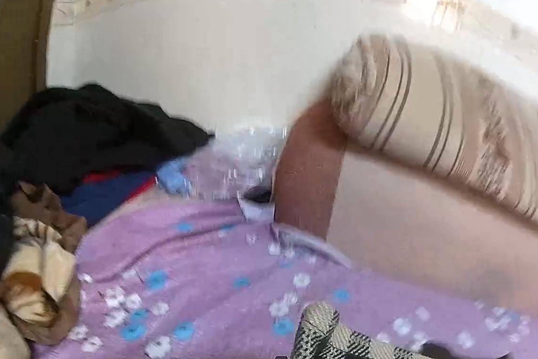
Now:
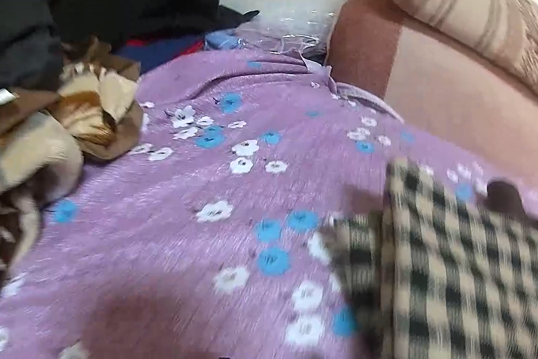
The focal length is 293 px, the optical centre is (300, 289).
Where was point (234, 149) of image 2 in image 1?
[147, 349]
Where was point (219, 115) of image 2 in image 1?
[147, 293]
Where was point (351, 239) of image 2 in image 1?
out of view
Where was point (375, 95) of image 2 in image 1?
[318, 237]
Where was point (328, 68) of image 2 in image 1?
[271, 209]
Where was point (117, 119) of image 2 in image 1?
[58, 299]
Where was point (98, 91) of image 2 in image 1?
[39, 271]
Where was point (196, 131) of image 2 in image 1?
[124, 316]
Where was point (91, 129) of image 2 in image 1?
[34, 316]
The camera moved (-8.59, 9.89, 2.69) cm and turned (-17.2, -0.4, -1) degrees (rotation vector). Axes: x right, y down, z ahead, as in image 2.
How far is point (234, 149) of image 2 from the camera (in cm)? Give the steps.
Same point in image 1: (147, 349)
Lens distortion: too large to triangulate
Estimated depth ≈ 23.4 cm
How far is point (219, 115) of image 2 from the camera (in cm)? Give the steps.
Same point in image 1: (147, 293)
Lens distortion: too large to triangulate
Estimated depth ≈ 26.0 cm
